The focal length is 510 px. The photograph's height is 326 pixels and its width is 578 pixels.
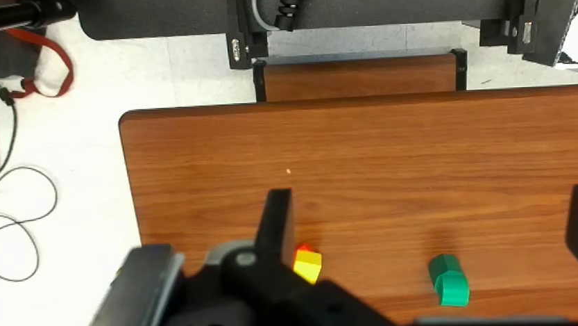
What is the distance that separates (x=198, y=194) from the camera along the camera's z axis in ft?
2.061

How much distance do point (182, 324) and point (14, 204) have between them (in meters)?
1.640

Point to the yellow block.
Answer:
(308, 265)

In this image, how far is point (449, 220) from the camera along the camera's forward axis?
0.601 meters

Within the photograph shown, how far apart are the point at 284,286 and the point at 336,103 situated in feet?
1.601

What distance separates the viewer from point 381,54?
1.277 m

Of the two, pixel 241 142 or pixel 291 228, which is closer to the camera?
pixel 291 228

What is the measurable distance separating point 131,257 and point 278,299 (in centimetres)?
3.9

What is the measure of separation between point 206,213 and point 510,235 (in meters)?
0.372

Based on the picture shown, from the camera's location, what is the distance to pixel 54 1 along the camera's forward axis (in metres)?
0.454

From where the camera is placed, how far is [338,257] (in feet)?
2.085

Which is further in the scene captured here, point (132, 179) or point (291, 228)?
point (132, 179)

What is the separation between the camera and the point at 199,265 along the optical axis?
2.171 ft

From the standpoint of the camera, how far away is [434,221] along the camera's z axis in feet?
1.983

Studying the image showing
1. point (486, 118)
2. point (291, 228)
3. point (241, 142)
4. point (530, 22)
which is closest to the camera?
point (291, 228)

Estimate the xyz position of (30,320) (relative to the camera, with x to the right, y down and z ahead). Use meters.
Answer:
(-0.796, 0.487, 1.703)

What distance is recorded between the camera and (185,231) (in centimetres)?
64.7

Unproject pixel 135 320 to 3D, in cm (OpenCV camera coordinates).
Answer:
(-2.8, 2.8, 9.7)
